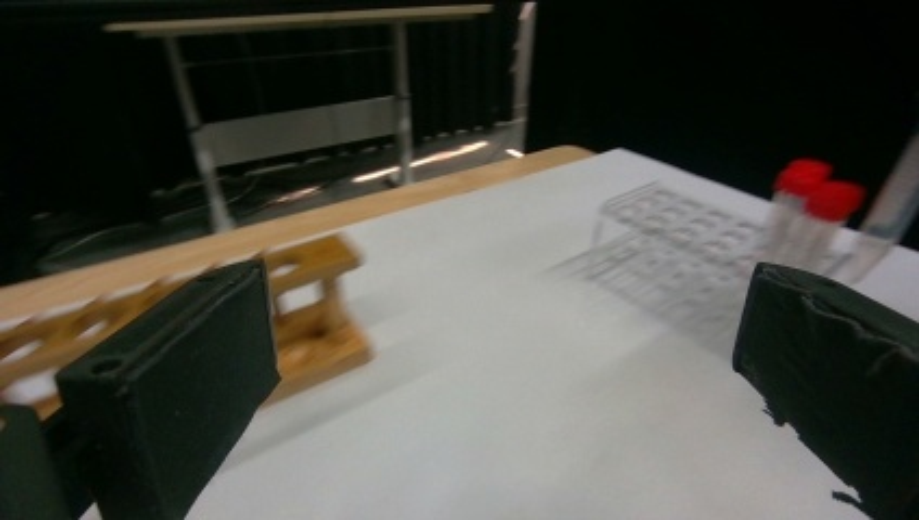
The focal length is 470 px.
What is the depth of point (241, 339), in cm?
8.0
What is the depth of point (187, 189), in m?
2.009
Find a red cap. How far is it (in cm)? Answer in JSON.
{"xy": [833, 200], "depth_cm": 25.7}
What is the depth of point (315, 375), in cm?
30.5
